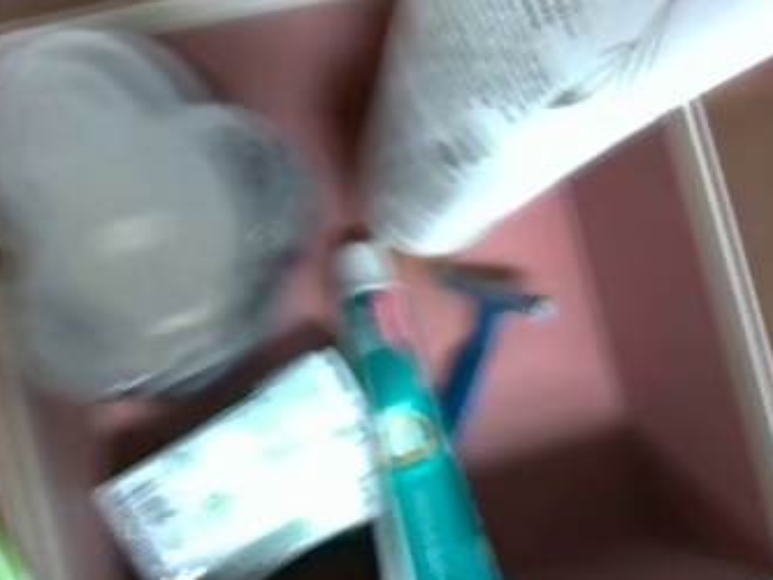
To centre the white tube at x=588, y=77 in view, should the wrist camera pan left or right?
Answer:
right
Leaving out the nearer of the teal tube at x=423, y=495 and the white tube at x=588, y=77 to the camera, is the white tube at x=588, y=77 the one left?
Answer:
no
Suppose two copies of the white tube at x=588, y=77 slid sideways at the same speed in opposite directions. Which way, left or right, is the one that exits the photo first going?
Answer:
right
